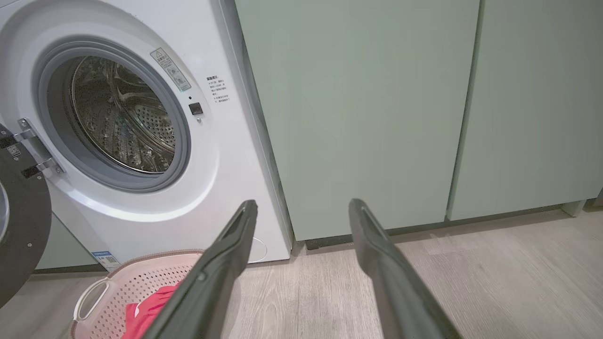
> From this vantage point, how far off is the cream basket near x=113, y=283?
Approx. 603 millimetres.
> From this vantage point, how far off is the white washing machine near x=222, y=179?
Approx. 550 millimetres.
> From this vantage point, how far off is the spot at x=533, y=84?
Approx. 458 millimetres.
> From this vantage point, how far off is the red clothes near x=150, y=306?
Approx. 539 millimetres.
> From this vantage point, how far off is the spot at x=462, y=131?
Approx. 515 millimetres.
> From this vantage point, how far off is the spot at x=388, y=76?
Approx. 450 millimetres.
